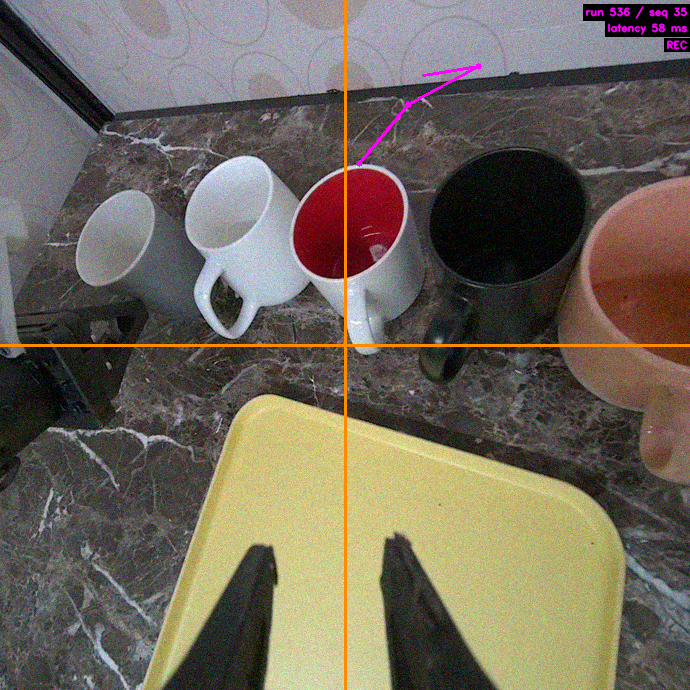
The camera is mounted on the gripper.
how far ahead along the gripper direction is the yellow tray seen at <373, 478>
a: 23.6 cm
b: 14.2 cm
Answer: b
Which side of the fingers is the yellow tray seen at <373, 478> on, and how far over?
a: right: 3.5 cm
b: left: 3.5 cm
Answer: a
